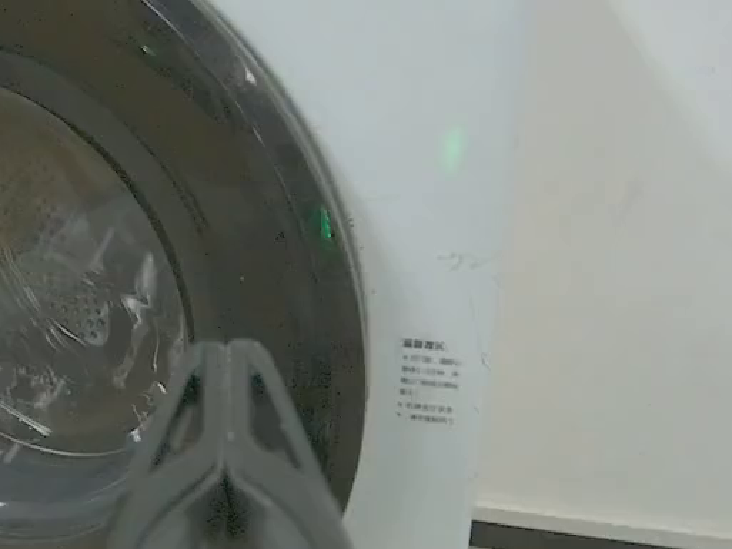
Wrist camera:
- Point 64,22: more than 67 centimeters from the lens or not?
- No
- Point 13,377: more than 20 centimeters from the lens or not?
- Yes
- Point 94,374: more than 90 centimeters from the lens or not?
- No
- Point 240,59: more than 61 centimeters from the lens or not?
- No
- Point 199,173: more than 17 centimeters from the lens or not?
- Yes
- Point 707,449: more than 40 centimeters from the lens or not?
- Yes
